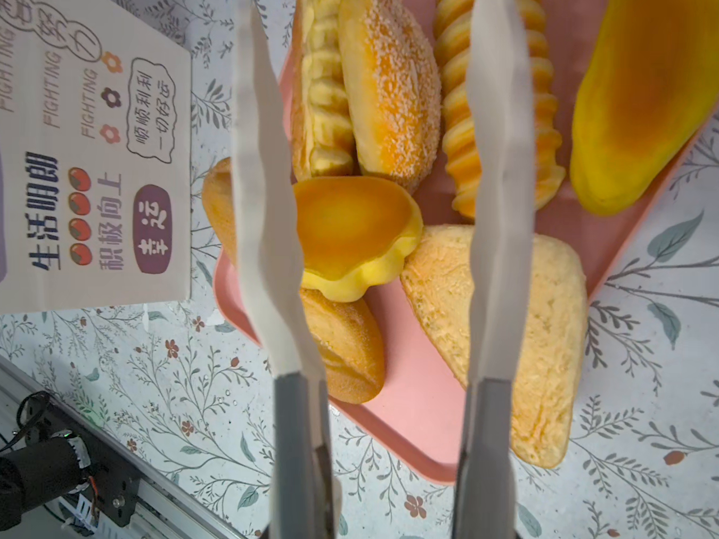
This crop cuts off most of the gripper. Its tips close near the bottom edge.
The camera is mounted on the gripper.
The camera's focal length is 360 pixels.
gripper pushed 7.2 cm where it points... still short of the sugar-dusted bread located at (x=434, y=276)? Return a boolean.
True
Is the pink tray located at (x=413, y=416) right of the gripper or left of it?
Looks like right.
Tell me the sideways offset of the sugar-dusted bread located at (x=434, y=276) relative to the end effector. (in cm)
2.9 cm right, more or less.
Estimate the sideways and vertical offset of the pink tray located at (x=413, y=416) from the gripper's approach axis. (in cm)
The gripper should go 2.0 cm right and 10.2 cm down.
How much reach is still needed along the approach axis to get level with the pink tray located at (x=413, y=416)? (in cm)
Roughly 14.8 cm ahead of the tips.
